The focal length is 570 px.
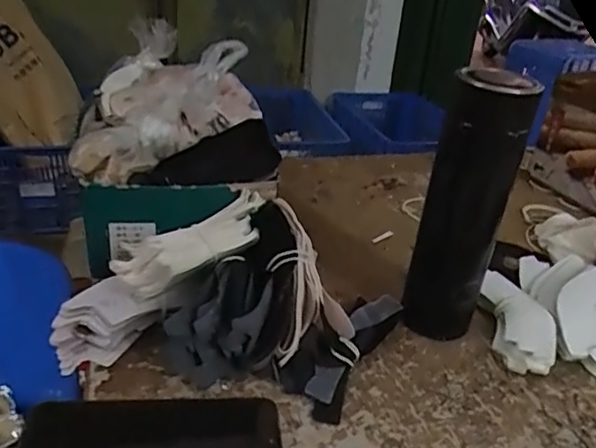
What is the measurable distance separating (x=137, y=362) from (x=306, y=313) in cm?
13.9

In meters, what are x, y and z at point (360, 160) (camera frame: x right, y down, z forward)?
(0.095, -0.096, 0.869)

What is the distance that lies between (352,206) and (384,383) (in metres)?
0.313

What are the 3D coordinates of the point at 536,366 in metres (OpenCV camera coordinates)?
(0.194, 0.116, 0.464)

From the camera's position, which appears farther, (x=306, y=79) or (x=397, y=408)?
(x=306, y=79)

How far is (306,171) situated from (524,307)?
0.383 meters

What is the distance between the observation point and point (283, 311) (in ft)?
1.436

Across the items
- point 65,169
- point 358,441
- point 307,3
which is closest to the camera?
point 358,441

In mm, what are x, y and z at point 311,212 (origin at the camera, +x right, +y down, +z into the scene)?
(16, -14, 669)

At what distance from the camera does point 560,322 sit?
50.8 centimetres

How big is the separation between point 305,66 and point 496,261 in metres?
2.381

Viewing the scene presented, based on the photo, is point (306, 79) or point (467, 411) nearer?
point (467, 411)

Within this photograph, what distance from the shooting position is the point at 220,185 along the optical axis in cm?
51.8

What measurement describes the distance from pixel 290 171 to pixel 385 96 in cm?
217.6

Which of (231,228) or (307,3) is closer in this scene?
(231,228)

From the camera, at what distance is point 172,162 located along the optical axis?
1.703 feet

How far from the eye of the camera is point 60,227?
182.8 cm

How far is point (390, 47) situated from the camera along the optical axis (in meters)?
2.797

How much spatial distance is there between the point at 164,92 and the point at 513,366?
42.0cm

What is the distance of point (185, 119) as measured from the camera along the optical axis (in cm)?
54.9

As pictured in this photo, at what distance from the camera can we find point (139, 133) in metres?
0.522

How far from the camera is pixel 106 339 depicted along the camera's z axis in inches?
17.30

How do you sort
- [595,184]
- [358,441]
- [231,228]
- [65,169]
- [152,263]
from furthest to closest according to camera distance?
[65,169], [595,184], [231,228], [152,263], [358,441]
